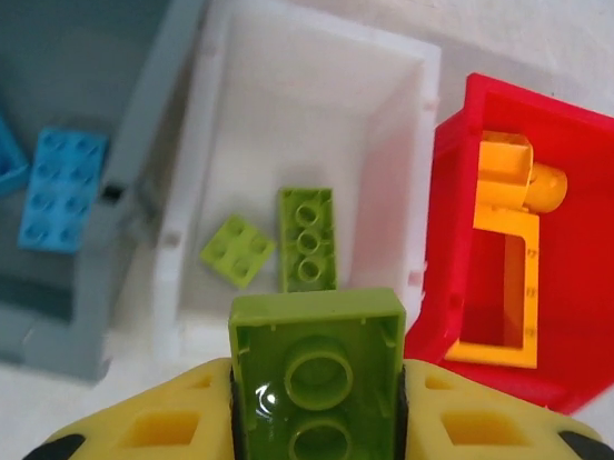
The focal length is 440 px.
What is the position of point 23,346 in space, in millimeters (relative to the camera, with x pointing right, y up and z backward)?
(-118, -49, -184)

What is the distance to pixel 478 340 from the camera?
11.34 inches

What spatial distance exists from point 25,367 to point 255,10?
193mm

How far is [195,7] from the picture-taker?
0.525 feet

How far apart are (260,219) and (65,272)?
11.1cm

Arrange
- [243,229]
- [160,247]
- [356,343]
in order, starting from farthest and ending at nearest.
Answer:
1. [243,229]
2. [160,247]
3. [356,343]

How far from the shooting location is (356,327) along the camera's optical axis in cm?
8.1

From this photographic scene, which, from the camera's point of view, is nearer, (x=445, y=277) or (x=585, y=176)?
(x=445, y=277)

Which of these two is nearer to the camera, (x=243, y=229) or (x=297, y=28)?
(x=297, y=28)

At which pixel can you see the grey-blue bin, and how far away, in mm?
[78, 21], 260 mm

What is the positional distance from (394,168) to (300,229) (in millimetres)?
64

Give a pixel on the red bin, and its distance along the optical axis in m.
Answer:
(590, 232), 0.267 m

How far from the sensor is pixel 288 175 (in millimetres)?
276

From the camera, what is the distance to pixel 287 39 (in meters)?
0.22

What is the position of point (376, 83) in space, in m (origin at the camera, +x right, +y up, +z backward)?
(0.040, 0.085, -0.251)

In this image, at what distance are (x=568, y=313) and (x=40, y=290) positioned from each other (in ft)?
1.01

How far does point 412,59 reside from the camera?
22.4 centimetres

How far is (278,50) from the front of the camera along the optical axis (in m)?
0.23

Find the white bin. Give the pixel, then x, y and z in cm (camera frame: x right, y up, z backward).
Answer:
(300,88), at (-0.4, 8.9, -27.1)

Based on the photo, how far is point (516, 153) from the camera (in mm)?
234
